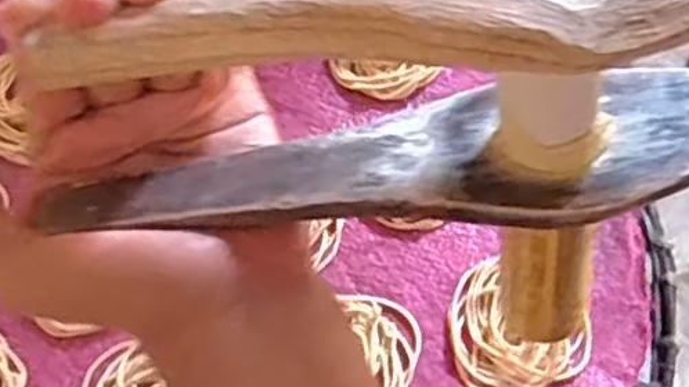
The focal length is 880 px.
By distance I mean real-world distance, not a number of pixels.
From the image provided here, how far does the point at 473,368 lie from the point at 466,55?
0.213m

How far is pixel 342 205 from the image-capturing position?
0.281 m

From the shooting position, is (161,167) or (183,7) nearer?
(183,7)

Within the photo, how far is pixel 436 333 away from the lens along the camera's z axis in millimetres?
420

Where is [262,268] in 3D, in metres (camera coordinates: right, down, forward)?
(-0.026, 0.023, 0.288)

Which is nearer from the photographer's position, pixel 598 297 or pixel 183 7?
pixel 183 7

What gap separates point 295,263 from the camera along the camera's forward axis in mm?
296

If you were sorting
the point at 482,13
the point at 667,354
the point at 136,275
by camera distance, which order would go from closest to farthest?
the point at 482,13 → the point at 136,275 → the point at 667,354

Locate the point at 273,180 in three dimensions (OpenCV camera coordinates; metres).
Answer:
(-0.022, -0.005, 0.285)

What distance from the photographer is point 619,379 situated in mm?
400

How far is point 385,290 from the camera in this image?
0.432 metres

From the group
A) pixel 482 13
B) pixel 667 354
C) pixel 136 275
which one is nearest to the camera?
pixel 482 13

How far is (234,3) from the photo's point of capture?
0.241 metres

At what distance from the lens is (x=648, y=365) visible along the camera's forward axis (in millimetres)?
401

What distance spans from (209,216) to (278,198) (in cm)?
2.2

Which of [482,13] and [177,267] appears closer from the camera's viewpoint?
[482,13]

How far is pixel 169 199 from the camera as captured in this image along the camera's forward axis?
0.286 m

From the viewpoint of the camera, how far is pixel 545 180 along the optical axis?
27.6 cm

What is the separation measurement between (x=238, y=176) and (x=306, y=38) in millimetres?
66

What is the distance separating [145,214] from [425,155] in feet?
0.295

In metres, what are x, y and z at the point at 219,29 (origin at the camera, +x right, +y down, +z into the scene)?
(-0.034, -0.045, 0.241)

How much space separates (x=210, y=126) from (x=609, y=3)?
145 millimetres

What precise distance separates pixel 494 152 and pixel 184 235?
10.1 cm
